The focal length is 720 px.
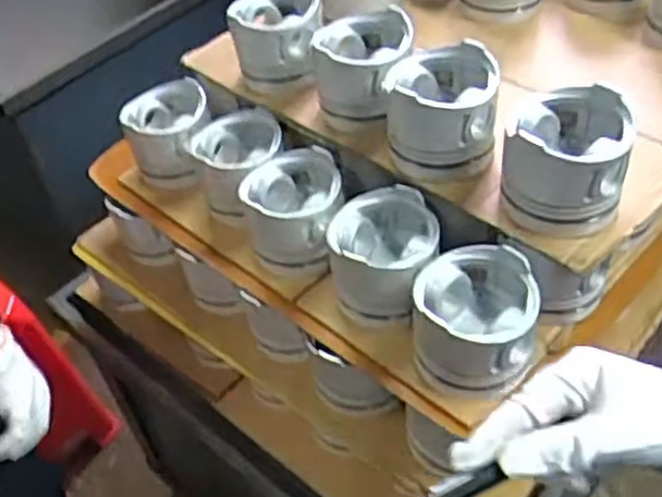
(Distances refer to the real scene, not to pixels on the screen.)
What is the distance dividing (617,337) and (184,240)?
0.482 metres

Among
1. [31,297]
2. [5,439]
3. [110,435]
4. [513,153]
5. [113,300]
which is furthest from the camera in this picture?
[31,297]

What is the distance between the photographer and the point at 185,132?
2.723 feet

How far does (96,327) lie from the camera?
1.013m

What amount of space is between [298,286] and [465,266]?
19.3cm

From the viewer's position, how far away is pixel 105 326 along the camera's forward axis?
40.38 inches

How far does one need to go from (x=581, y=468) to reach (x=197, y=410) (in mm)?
609

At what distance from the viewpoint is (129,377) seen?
970 mm

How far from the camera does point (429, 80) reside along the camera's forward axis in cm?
69.1

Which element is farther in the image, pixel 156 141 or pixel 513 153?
pixel 156 141

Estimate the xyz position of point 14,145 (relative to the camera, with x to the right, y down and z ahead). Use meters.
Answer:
(-0.879, -0.286, 2.019)

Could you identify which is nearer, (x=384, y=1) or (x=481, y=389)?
(x=481, y=389)

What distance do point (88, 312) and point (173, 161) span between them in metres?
0.306

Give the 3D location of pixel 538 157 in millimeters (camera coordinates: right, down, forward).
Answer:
(165, -72, 571)

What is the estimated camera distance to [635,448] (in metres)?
0.368

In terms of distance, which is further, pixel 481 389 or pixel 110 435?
pixel 110 435

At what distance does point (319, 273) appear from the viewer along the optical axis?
0.743m

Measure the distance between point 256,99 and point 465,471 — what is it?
21.18 inches

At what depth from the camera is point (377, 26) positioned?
74.5 centimetres

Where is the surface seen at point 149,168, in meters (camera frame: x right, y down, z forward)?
(-0.218, -0.097, 0.873)

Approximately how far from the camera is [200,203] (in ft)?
2.751

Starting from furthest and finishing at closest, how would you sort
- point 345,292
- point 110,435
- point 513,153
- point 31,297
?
point 31,297 > point 110,435 > point 345,292 > point 513,153

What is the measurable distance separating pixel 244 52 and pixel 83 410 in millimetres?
1152
